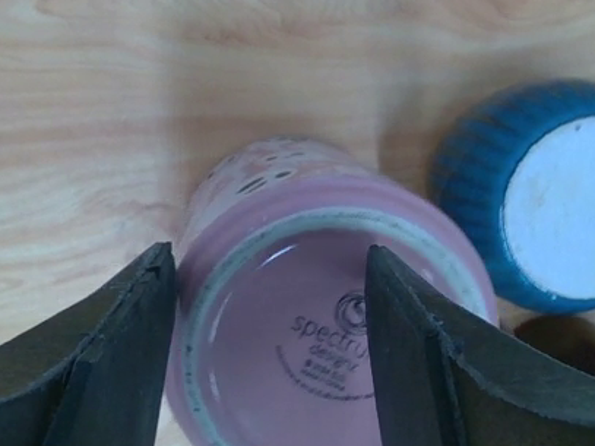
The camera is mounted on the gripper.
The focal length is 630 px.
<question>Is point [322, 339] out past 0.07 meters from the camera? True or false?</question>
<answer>true</answer>
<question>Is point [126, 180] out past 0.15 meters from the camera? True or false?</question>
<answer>true</answer>
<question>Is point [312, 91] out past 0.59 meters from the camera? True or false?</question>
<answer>false</answer>
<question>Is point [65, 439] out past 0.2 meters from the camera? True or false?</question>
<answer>false</answer>
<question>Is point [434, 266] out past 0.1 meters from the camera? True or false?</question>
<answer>true</answer>
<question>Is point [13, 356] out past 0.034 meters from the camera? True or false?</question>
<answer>true</answer>
